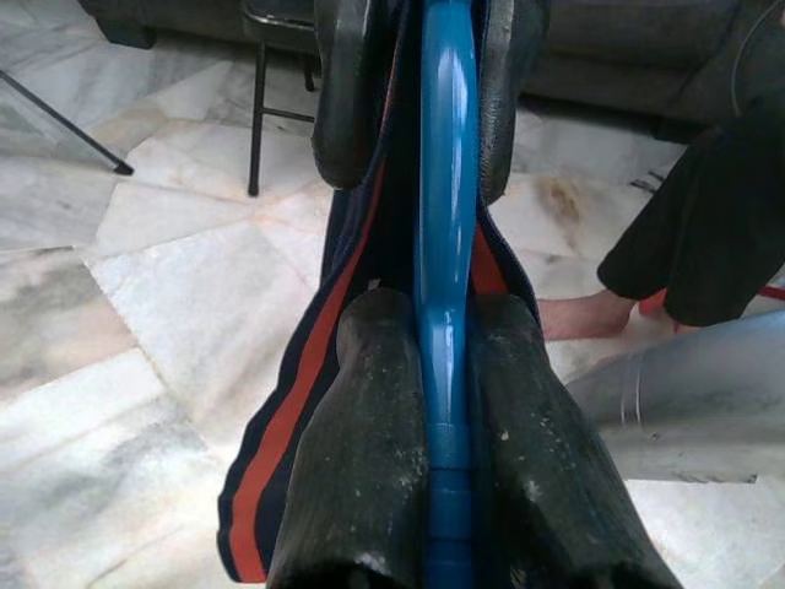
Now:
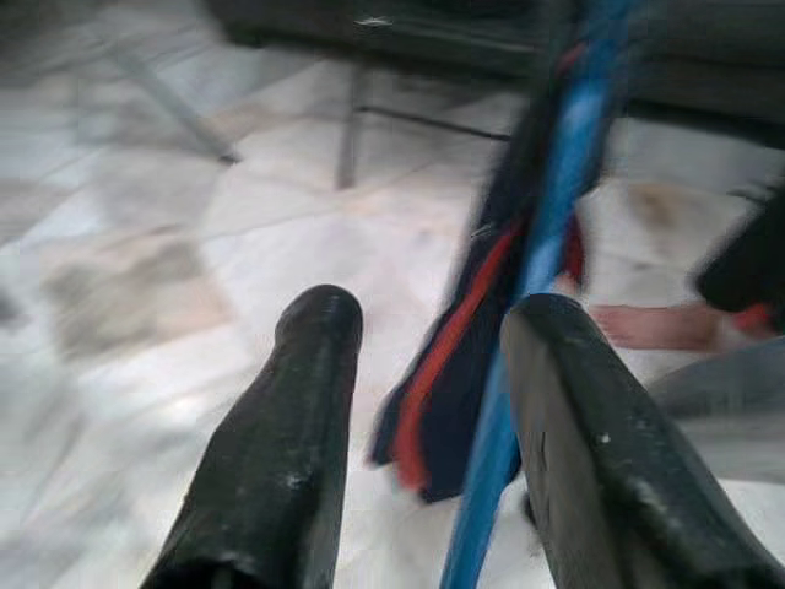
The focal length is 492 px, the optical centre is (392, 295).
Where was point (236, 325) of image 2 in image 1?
[139, 352]
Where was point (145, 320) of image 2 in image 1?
[31, 356]
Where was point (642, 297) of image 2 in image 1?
[555, 290]
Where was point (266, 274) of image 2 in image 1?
[171, 293]
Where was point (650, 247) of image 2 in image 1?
[560, 239]
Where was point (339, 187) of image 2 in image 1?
[244, 195]
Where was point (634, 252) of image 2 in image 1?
[546, 245]
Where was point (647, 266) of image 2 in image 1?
[558, 259]
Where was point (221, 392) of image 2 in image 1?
[125, 427]
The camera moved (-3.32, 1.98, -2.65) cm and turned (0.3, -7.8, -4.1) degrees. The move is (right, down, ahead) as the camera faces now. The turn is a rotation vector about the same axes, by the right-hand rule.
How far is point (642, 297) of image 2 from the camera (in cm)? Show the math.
Match in image 1: (555, 290)
Lens distortion: small
With the camera's turn undone = (555, 290) rotated by (-0.3, 7.8, 4.1) degrees = (633, 307)
Parallax in y = 307 - 297 = 10 px
Pixels from centre = 307 - 295 = 12 px
Depth = (focal length * move down - pixels from centre * move ahead) / parallax = (492 * 1.98 - 12 * (-2.65)) / 10 = (974.16 - (-31.8)) / 10 = 1005.96 / 10 = 100.6 cm
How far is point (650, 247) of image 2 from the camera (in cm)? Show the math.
Match in image 1: (560, 239)
Lens distortion: small
With the camera's turn undone = (560, 239) rotated by (-0.3, 7.8, 4.1) degrees = (643, 254)
Parallax in x = 643 - 650 = -7 px, too small to triangulate
Estimated depth ~ 106.9 cm
